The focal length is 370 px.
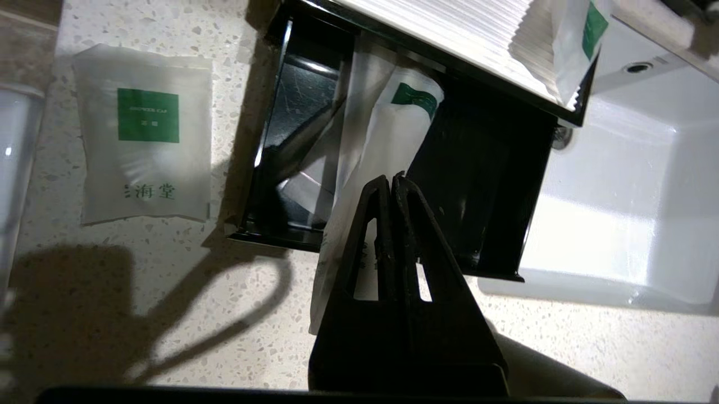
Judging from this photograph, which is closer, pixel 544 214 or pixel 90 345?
pixel 90 345

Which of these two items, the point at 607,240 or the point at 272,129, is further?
the point at 607,240

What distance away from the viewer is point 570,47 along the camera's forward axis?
23.1 centimetres

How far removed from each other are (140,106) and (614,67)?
533 millimetres

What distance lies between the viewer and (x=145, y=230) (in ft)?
0.715

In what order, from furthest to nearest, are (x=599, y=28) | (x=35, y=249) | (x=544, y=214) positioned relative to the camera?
(x=544, y=214) → (x=599, y=28) → (x=35, y=249)

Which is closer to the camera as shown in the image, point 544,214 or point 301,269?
point 301,269

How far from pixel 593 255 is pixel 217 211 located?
560mm

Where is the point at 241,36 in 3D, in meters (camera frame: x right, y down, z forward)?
(-0.074, -0.109, 0.228)

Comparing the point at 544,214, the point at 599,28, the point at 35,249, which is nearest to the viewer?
the point at 35,249

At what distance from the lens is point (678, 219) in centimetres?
59.0

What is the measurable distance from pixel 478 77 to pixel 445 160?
73mm

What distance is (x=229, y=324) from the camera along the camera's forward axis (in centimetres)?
24.3

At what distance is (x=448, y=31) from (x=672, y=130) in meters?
0.617

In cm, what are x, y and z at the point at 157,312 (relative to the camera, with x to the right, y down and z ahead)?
(-12.6, 6.4, 22.5)

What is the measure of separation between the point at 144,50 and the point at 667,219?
0.754 m

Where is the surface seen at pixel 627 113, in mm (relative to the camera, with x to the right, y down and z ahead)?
(422, -153, 572)

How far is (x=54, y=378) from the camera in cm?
20.8

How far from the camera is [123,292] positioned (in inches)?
8.53

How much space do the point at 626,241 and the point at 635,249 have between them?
2.7 centimetres

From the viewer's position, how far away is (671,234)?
0.595 meters

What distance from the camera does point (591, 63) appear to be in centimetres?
25.8

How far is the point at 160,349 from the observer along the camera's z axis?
0.749 ft
